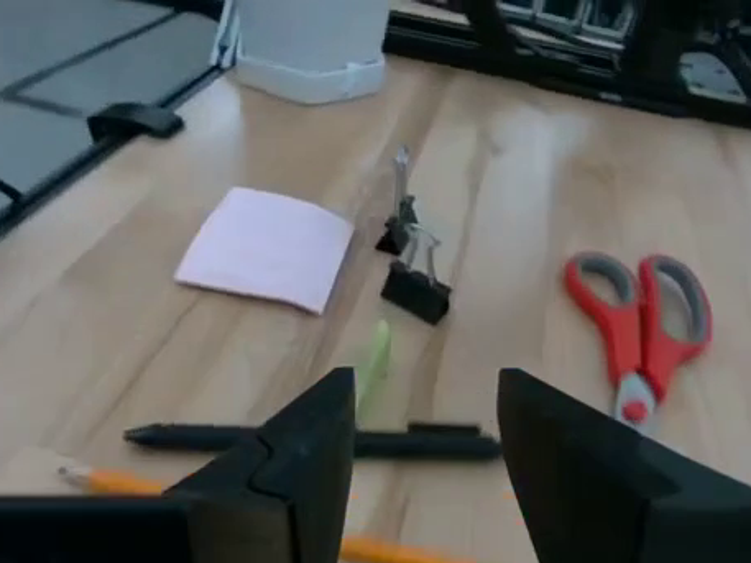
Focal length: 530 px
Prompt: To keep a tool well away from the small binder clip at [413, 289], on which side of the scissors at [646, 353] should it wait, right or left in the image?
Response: Right.

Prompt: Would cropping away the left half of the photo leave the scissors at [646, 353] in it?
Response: Yes.

